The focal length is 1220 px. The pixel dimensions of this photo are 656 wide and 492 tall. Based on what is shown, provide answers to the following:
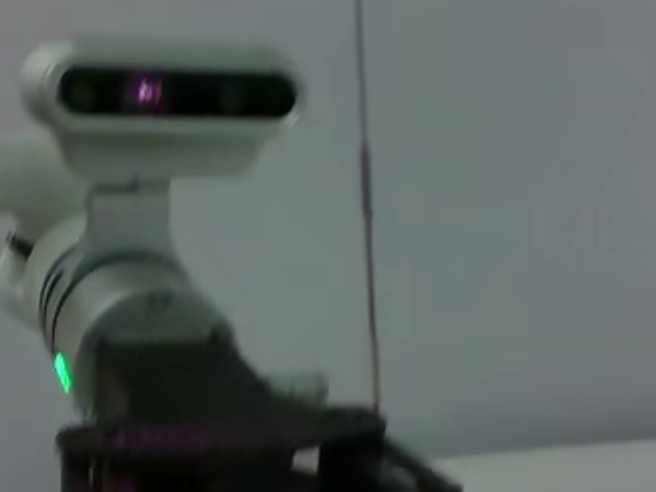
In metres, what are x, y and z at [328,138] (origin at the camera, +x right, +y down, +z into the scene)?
(0.000, -0.068, 0.774)

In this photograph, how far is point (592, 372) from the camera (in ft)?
2.707

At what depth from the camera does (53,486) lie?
813 mm

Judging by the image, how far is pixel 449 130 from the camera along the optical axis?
0.776 metres

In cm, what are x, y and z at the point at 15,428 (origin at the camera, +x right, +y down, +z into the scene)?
(-20.8, 12.2, 80.3)

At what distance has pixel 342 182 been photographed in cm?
78.2

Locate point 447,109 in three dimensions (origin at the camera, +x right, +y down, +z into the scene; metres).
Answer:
(0.074, -0.085, 0.772)

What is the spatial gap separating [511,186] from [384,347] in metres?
0.135

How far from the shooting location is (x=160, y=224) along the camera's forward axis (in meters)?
0.460

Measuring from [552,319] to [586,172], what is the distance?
0.100m

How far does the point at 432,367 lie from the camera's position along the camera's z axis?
0.820 meters

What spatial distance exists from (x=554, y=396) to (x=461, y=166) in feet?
0.569

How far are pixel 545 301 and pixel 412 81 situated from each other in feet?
0.563

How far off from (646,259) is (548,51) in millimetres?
152

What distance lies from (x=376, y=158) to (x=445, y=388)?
0.166 meters

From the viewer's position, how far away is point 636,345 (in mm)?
821

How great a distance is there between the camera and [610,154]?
0.785 m

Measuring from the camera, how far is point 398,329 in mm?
811
